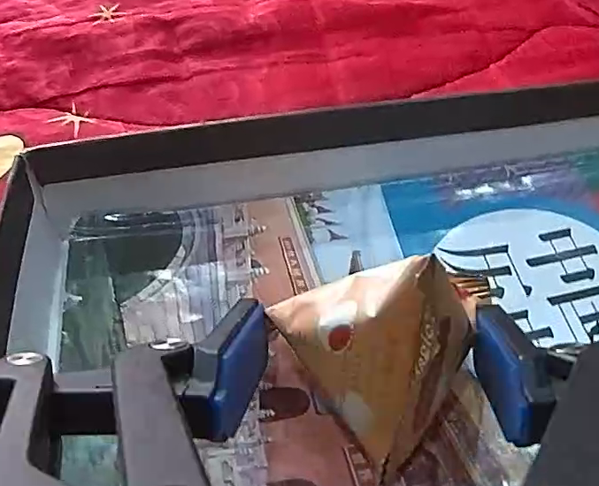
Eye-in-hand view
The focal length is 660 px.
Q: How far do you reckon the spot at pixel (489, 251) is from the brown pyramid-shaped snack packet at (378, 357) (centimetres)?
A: Approximately 8.7 cm.
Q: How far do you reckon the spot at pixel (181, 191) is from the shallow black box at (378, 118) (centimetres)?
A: Approximately 6.9 cm.
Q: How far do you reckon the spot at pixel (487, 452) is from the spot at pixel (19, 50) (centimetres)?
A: Approximately 29.5 cm.
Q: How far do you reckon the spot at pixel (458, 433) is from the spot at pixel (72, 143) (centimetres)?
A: Approximately 14.4 cm.
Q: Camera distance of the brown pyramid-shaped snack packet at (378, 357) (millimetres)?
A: 133 mm, roughly.
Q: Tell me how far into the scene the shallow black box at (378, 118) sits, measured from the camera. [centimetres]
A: The shallow black box at (378, 118) sits about 21.2 cm away.
